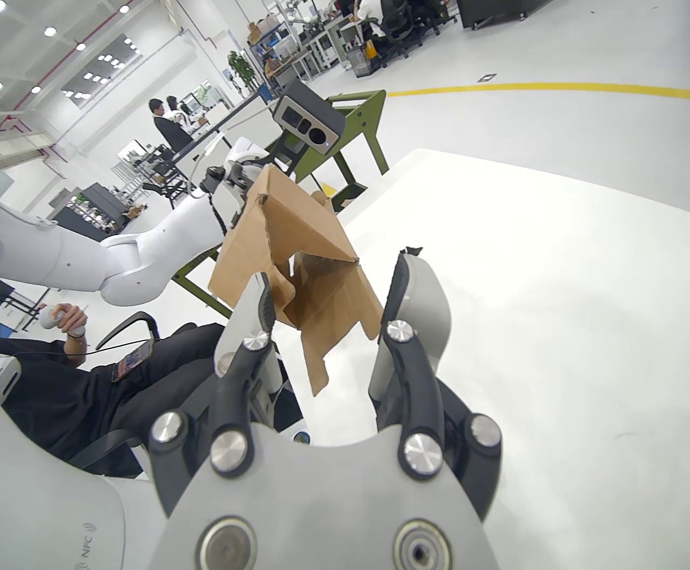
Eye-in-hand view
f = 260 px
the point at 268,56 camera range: 4.67 metres
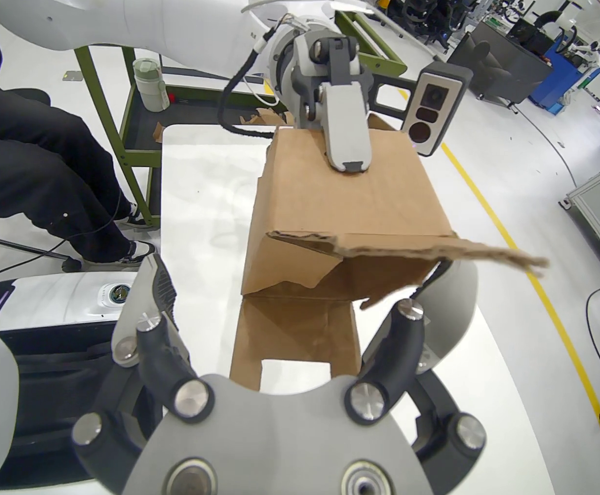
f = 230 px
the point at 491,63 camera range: 2.90 metres
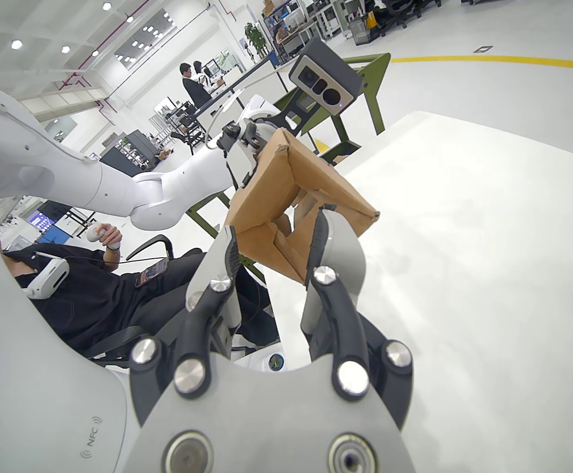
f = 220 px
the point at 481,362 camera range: 0.26 metres
